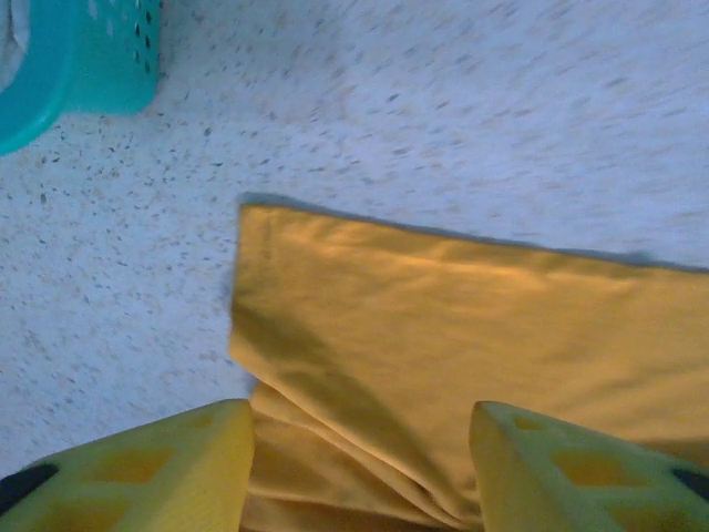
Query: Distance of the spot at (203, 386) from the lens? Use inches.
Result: 8.9 inches.
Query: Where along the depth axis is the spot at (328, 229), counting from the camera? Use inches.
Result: 8.2 inches.
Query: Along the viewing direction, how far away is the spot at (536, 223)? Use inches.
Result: 8.0 inches.
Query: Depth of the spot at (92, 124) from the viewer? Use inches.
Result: 8.5 inches.
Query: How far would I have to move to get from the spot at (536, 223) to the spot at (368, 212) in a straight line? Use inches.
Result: 3.2 inches.
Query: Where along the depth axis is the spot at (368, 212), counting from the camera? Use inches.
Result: 8.3 inches.
